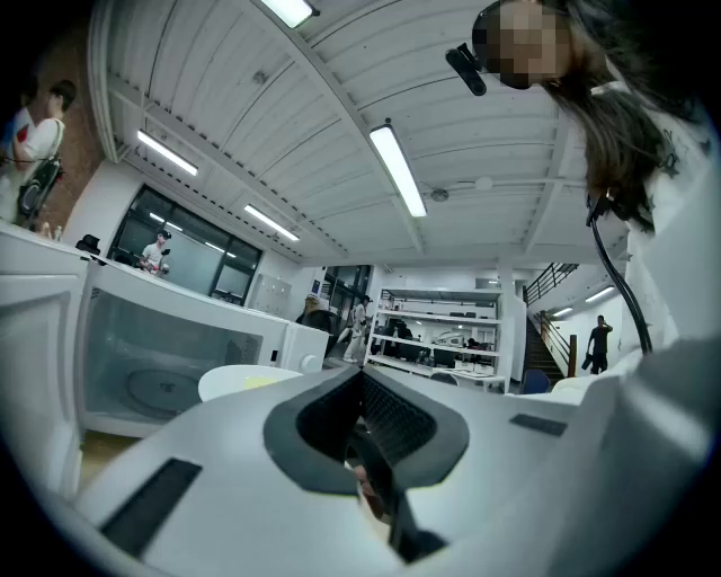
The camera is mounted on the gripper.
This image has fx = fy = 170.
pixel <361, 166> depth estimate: 5ft
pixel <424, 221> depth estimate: 8ft
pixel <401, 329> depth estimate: 9ft
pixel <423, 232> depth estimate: 8ft
